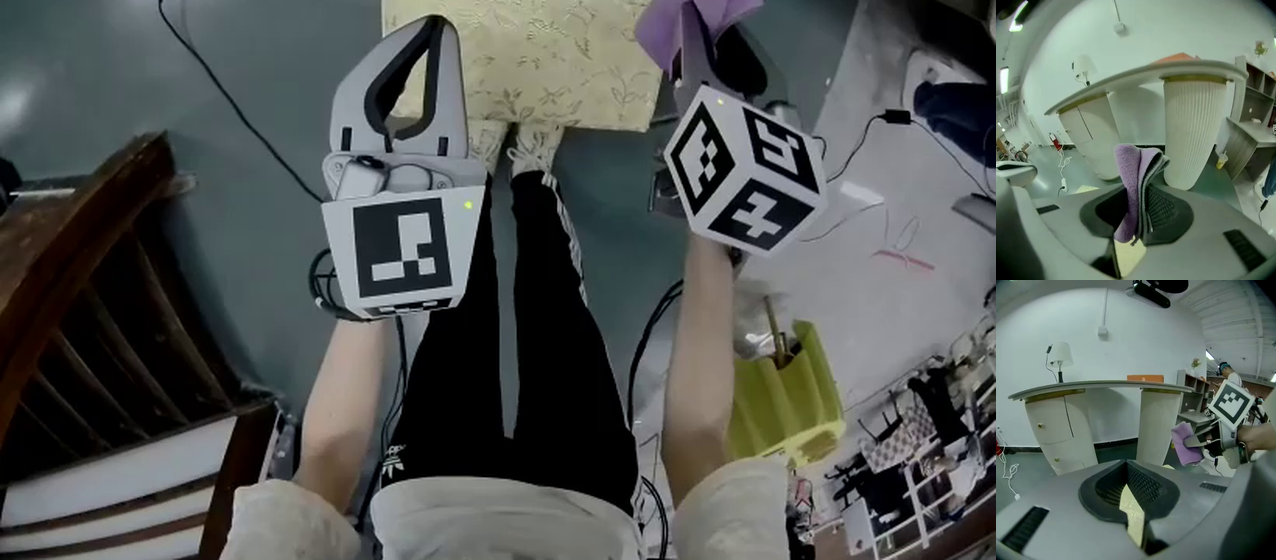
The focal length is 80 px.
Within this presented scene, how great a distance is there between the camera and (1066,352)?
371mm

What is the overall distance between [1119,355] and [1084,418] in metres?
0.719

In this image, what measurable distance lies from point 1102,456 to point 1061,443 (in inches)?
24.21

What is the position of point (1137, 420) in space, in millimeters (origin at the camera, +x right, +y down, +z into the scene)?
(18, 10, 1030)

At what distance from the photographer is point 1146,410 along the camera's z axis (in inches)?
21.46

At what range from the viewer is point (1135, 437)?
1.115m

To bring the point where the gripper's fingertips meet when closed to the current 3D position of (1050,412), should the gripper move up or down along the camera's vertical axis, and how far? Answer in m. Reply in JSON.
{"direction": "up", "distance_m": 0.089}

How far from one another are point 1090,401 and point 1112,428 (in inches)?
15.34

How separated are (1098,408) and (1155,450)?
0.674 m

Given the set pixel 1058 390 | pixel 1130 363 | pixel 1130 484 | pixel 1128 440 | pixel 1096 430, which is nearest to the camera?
pixel 1130 484

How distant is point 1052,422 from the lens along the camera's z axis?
0.889 ft

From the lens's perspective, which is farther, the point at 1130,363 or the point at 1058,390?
the point at 1130,363

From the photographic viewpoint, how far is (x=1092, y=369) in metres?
0.651

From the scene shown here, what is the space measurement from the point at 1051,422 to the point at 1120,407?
2.197 feet

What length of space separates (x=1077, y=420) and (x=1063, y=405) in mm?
114

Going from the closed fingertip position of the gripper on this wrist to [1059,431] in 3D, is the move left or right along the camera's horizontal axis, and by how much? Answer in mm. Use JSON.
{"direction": "left", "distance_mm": 365}

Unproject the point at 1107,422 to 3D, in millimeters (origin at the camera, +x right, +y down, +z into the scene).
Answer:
(-321, 22, 887)

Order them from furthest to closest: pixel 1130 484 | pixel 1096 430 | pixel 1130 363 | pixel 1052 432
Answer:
pixel 1096 430 → pixel 1130 363 → pixel 1052 432 → pixel 1130 484

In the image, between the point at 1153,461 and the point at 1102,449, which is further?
the point at 1102,449

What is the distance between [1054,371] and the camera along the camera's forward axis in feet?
1.574

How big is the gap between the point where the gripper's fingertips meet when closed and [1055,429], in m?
0.416

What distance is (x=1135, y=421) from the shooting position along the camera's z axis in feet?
3.365

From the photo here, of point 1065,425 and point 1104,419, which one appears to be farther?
point 1104,419

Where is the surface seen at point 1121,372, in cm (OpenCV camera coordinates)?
(-13.9, -49.5, 77.0)

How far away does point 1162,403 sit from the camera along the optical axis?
483 millimetres

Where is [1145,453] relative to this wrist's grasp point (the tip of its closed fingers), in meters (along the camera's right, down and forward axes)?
(0.089, 0.227, 0.545)

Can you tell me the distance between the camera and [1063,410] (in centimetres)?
30.0
